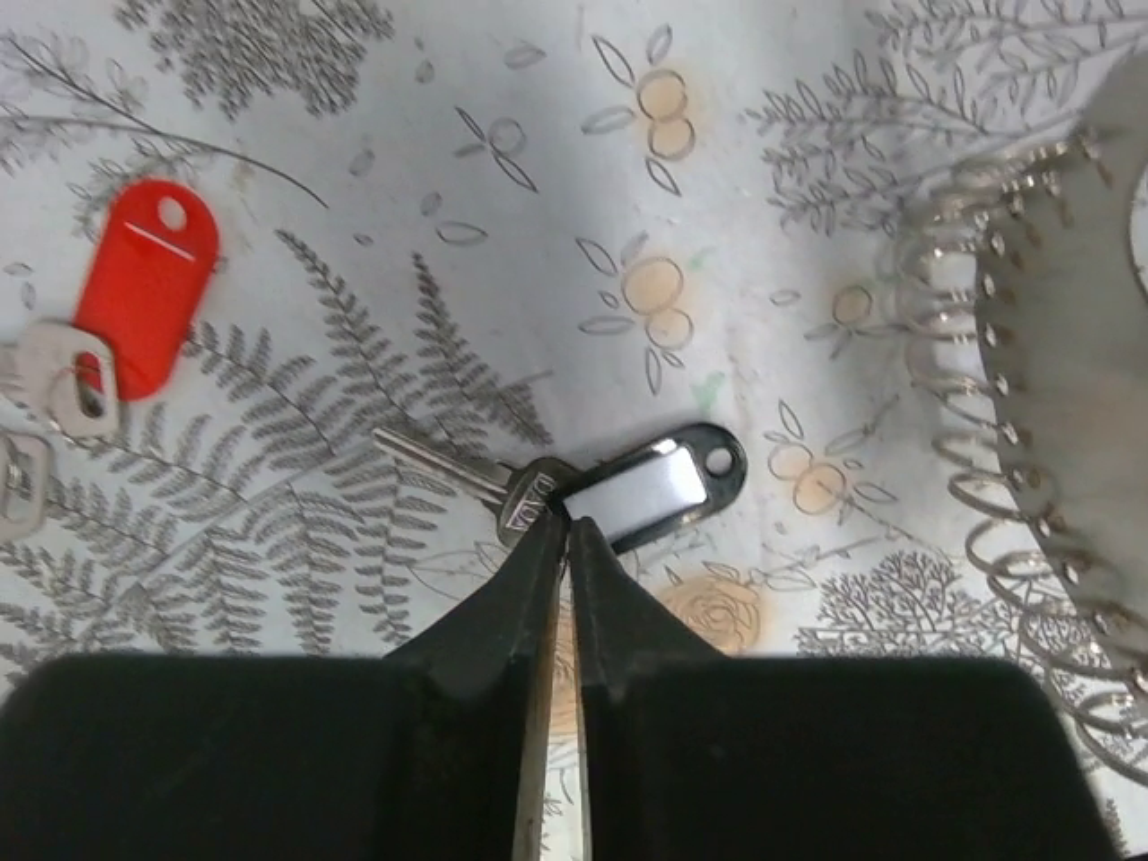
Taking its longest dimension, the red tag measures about 4.3 cm.
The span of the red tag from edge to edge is 2.2 cm.
